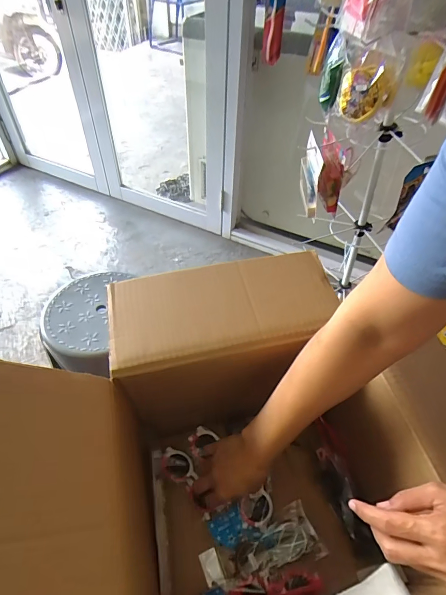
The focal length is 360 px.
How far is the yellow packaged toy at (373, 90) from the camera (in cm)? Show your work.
Edges: (369, 49), (369, 118)
Actual size ~ 12.5 cm
Size in pixels = 118 - 49 = 69 px
Distance = focal length * actual size / size in pixels = 360 * 12.5 / 69 = 65.2 cm
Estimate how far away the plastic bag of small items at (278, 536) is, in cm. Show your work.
Edges: (236, 568), (313, 526)
Actual size ~ 12.5 cm
Size in pixels = sqrt((313 - 236)**2 + (568 - 526)**2) = 88 px
Distance = focal length * actual size / size in pixels = 360 * 12.5 / 88 = 51.1 cm
